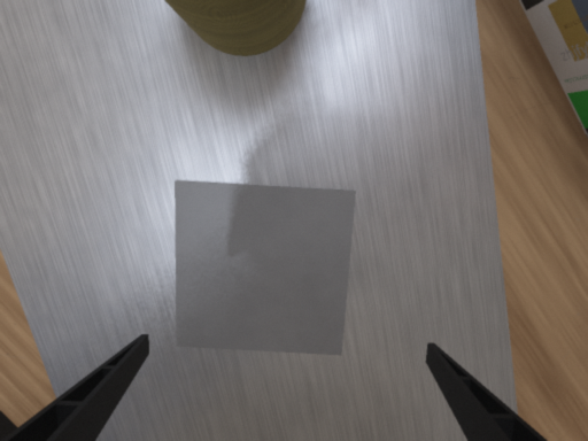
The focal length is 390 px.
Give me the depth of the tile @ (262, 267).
approximately 22.7 cm
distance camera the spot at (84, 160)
approximately 21.7 cm
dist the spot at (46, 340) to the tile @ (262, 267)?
approximately 14.3 cm
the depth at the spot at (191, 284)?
approximately 23.0 cm
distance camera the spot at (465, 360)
approximately 24.0 cm
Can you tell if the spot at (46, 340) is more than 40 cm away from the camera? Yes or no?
no
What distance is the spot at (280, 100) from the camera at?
approximately 21.0 cm
